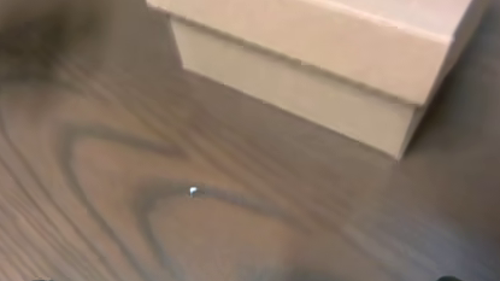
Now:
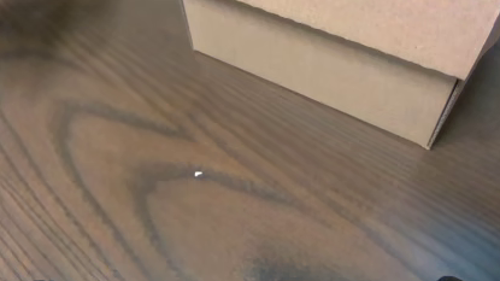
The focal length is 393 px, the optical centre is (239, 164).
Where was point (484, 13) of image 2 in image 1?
[434, 53]
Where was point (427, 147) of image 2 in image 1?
[397, 158]
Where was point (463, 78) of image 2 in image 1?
[421, 105]
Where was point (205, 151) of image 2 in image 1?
[199, 168]
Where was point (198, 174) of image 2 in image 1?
[193, 190]
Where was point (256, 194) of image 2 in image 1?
[246, 207]
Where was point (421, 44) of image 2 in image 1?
[384, 75]
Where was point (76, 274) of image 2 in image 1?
out of view
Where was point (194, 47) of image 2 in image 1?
[184, 66]
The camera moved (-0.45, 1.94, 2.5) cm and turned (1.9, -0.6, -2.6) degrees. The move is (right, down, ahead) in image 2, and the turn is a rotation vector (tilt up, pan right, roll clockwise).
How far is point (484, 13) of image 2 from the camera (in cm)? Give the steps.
Same point in image 1: (434, 53)
Lens distortion: small
Corrected for the turn = (434, 53) rotated by (-1.9, 0.6, 2.6) degrees = (442, 75)
Disparity in y = 75 - 13 = 62 px
Pixels from centre = 75 - 164 = -89 px
Depth = (focal length * move down - pixels from centre * move ahead) / disparity = (393 * 1.94 - (-89) * 2.5) / 62 = (762.42 - (-222.5)) / 62 = 984.92 / 62 = 15.9 cm
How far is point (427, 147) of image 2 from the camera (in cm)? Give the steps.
Same point in image 1: (397, 158)
Lens distortion: small
Corrected for the turn = (397, 158) rotated by (-1.9, 0.6, 2.6) degrees = (402, 178)
Disparity in y = 178 - 147 = 31 px
Pixels from centre = 178 - 164 = 14 px
Depth = (focal length * move down - pixels from centre * move ahead) / disparity = (393 * 1.94 - 14 * 2.5) / 31 = (762.42 - 35) / 31 = 727.42 / 31 = 23.5 cm
